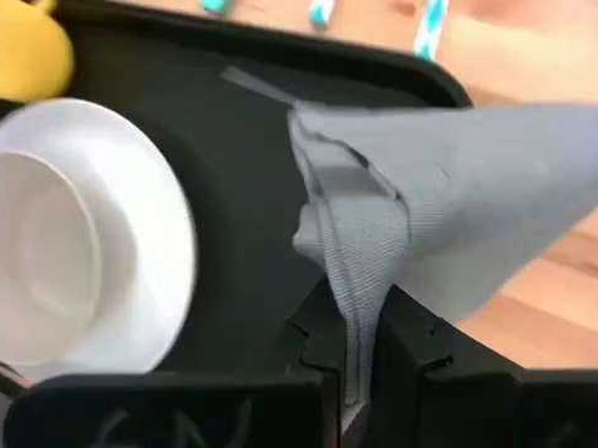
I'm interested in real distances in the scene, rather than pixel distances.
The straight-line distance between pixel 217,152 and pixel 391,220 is 27 cm.
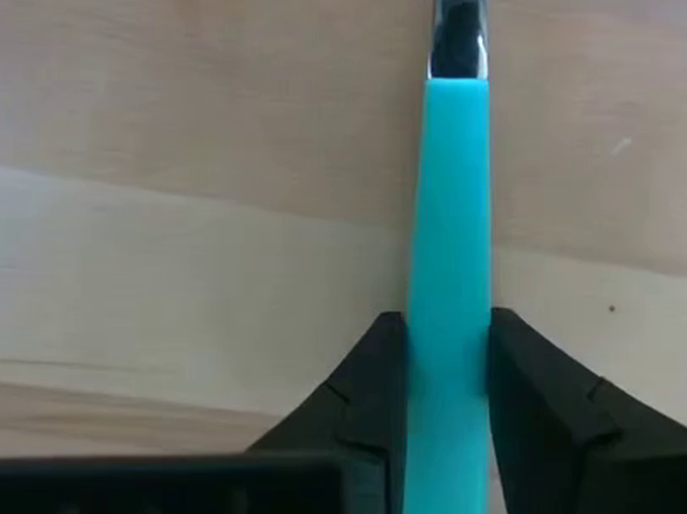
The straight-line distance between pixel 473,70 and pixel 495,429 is 6 cm.
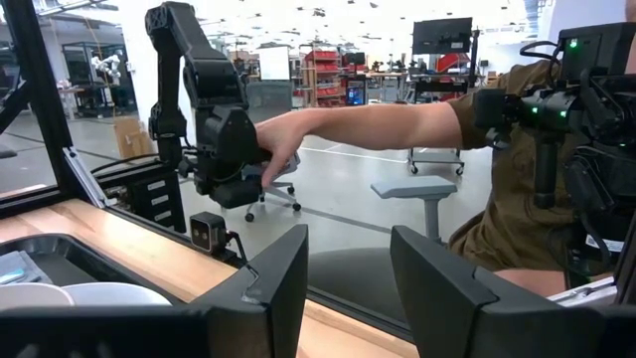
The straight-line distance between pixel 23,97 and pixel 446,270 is 79 cm.
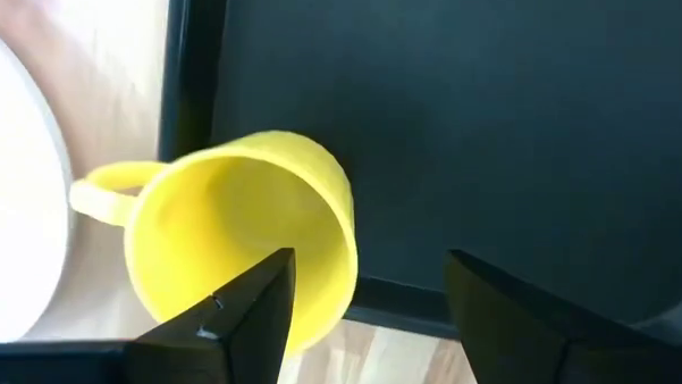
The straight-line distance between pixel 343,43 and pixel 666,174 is 21 cm.
